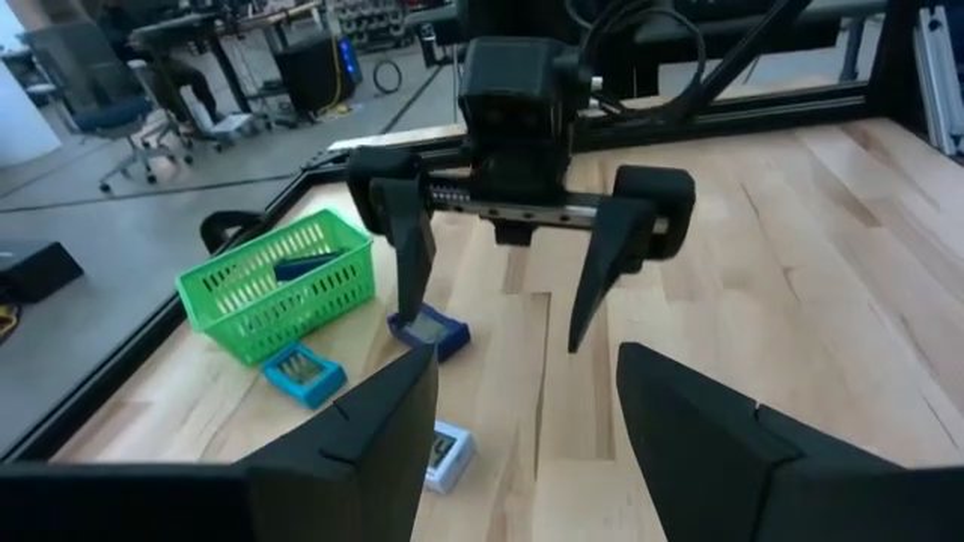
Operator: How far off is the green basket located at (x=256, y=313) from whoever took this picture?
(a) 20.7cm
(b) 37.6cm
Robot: b
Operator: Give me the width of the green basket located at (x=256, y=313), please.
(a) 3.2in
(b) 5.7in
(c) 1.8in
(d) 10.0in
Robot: b
